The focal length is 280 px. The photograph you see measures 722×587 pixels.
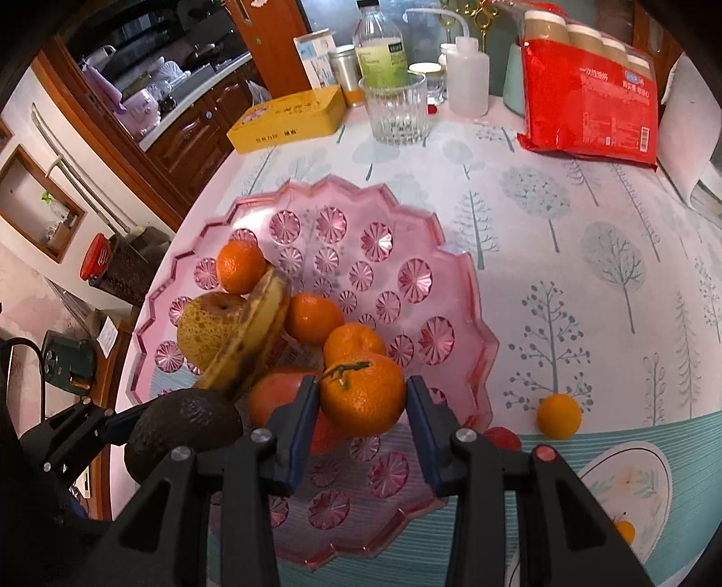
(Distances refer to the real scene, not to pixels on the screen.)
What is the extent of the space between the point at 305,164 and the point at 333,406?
1.076ft

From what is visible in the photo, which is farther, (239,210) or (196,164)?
(196,164)

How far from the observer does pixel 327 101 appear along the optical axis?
1.032ft

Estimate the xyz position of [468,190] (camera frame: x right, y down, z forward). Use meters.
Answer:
(0.113, -0.128, 0.257)

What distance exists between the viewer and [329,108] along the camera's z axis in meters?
0.32

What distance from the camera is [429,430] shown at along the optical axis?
84 millimetres

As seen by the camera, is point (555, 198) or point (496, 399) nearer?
point (496, 399)

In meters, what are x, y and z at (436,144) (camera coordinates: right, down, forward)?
(0.095, -0.213, 0.297)

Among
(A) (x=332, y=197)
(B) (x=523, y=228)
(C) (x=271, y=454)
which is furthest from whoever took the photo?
(B) (x=523, y=228)

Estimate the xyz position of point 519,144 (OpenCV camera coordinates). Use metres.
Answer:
(0.210, -0.222, 0.275)

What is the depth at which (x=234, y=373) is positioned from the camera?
150mm

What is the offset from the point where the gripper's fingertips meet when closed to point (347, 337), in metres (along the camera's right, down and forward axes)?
(-0.010, -0.020, 0.044)

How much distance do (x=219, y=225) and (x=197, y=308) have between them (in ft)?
0.29

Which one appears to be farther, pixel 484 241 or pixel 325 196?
pixel 484 241

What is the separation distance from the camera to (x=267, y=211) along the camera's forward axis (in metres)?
0.22

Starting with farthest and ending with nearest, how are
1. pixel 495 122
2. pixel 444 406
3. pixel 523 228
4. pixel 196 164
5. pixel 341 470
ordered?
pixel 196 164 → pixel 495 122 → pixel 523 228 → pixel 341 470 → pixel 444 406

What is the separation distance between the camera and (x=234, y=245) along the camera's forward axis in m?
0.20

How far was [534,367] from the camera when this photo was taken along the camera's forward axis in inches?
7.12

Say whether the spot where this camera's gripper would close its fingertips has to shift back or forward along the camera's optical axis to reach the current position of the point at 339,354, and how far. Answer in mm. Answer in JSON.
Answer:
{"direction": "forward", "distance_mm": 40}

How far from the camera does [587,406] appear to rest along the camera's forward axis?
156 mm

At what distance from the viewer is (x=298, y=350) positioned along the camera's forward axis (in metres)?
0.21

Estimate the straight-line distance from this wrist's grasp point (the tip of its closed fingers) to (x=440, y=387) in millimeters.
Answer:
47

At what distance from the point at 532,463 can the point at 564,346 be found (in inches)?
6.47

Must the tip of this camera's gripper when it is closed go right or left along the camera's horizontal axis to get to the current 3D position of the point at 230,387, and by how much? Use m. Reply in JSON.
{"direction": "left", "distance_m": 0.082}

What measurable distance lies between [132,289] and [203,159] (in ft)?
2.29

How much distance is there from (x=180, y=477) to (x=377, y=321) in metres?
0.17

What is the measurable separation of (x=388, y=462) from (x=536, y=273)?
7.70 inches
